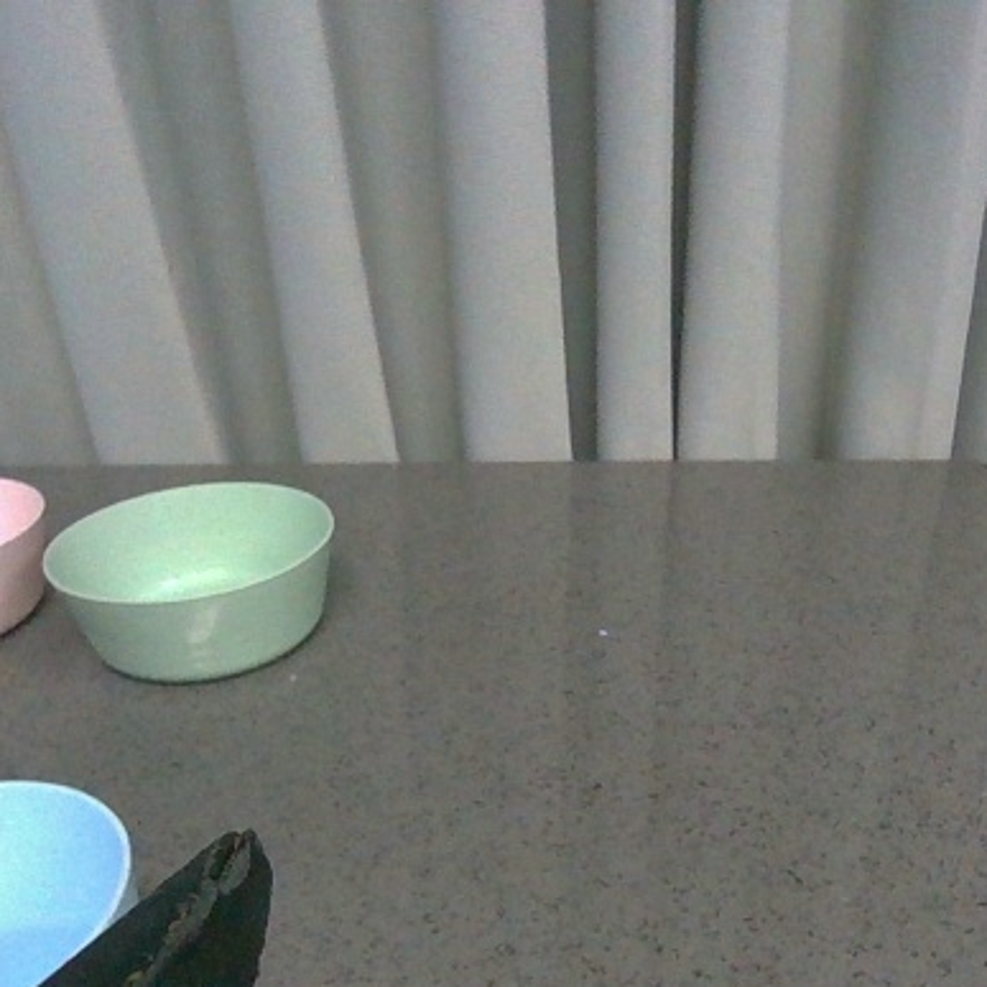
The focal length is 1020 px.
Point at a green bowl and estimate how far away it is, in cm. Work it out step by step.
Position in the image: (161, 605)
Endpoints: (52, 581), (325, 581)
Size in pixels = 325 - 52 = 273 px
Actual size: about 10.8 cm
Distance from the camera = focal length * actual size / size in pixels = 1020 * 10.8 / 273 = 40.4 cm
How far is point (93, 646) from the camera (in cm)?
41.1
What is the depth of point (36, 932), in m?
0.24
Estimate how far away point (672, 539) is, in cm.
53.1
